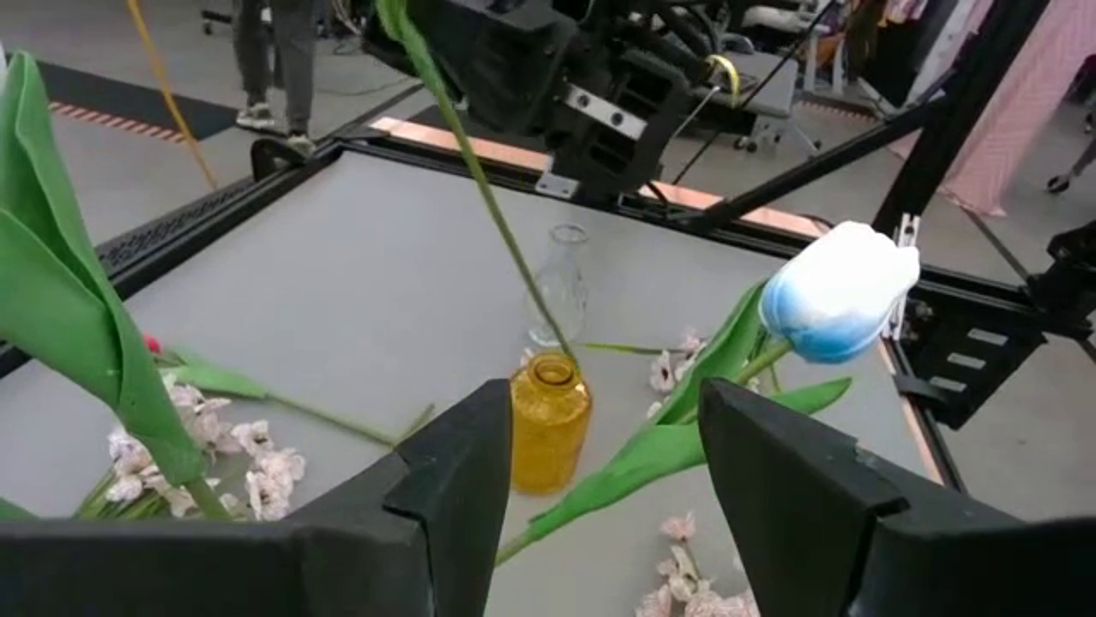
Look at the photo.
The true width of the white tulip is 0.03 meters.
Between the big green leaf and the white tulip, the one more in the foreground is the big green leaf.
